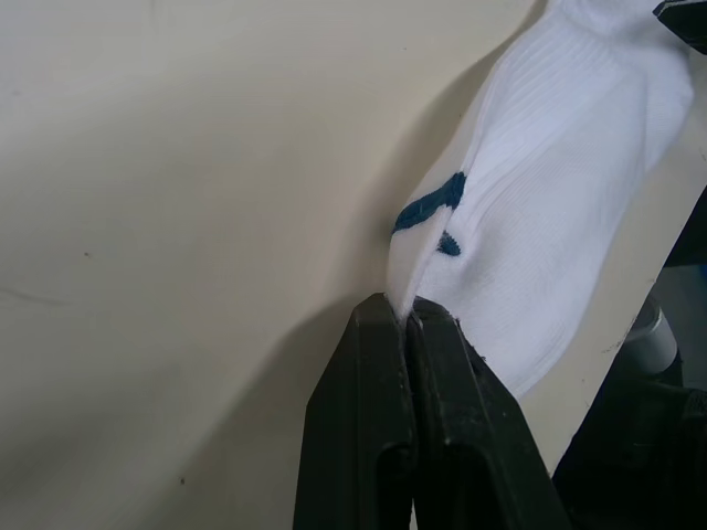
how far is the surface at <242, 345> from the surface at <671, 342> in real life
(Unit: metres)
0.378 m

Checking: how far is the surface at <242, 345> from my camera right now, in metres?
0.093 m

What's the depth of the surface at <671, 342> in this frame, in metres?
0.344 m

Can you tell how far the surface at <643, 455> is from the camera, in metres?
0.248 m

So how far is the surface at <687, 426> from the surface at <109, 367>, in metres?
0.298 m

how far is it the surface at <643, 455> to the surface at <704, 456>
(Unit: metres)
0.028 m

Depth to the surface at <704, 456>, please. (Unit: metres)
0.231 m

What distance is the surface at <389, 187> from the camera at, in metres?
0.117 m

